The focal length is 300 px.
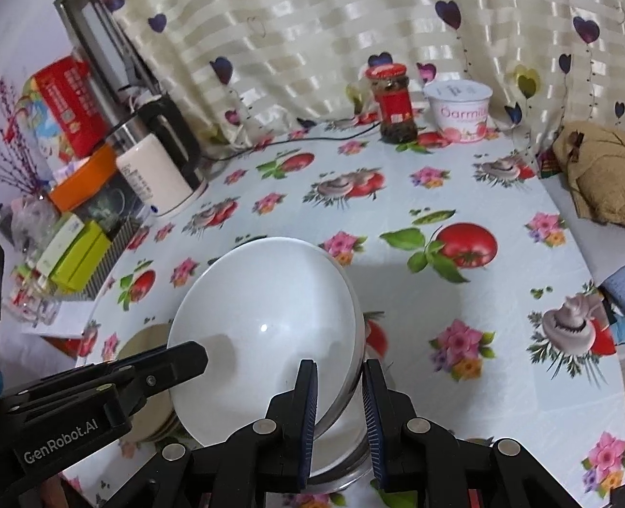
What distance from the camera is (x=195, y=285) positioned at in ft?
0.55

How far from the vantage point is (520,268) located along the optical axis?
24.2 centimetres

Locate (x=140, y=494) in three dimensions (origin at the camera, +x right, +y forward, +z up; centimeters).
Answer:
(-4.3, 4.4, -5.4)

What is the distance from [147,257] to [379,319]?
45.8 cm

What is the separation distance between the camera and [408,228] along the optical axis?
329 millimetres

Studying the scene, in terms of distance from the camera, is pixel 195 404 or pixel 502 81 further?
pixel 502 81

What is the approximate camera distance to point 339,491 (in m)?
0.17

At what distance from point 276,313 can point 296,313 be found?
13 mm

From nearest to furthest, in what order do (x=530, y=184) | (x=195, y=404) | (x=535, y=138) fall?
(x=195, y=404) < (x=530, y=184) < (x=535, y=138)

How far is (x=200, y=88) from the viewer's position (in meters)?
0.57

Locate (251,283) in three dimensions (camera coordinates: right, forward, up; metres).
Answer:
(-0.036, 0.175, -0.017)

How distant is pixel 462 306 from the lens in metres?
0.24

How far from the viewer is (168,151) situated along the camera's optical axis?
52.2 cm

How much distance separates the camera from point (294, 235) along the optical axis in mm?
387

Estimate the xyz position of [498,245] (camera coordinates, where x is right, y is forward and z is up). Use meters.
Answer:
(0.194, 0.270, 0.014)

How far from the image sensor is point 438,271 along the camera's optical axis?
0.905 ft

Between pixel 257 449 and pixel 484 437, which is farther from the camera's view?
pixel 484 437

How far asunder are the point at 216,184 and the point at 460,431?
603mm

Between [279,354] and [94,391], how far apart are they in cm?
11.2

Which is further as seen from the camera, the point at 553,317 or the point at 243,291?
the point at 553,317

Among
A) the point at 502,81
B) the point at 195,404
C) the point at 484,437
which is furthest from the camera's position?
the point at 502,81

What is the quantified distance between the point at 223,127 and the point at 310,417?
69.8 cm

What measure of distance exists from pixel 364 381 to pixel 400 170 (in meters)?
0.37
